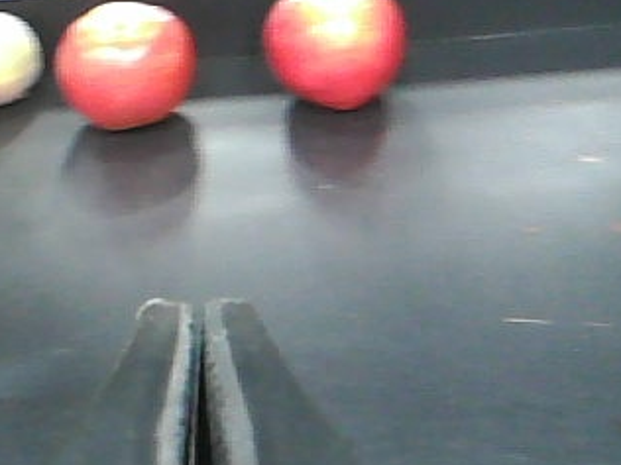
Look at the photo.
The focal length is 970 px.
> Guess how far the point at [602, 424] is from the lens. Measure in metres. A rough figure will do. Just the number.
0.46
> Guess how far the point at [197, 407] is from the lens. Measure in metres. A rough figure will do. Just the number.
0.11
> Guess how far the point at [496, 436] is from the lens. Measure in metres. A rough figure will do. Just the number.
0.46
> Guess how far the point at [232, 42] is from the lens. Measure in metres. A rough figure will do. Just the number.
0.81
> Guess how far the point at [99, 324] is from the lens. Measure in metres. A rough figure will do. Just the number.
0.53
